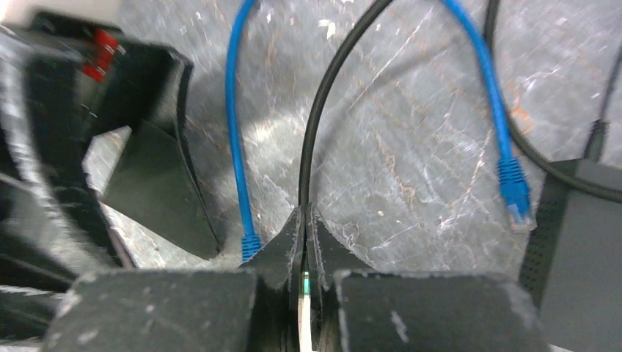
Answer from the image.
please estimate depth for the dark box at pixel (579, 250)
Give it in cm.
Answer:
roughly 16.5 cm
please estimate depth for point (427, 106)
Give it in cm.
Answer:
roughly 19.9 cm
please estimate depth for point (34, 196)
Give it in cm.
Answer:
roughly 9.8 cm
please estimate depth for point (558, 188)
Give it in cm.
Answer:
roughly 17.9 cm
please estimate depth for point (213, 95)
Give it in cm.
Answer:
roughly 21.1 cm
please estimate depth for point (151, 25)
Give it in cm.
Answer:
roughly 21.6 cm
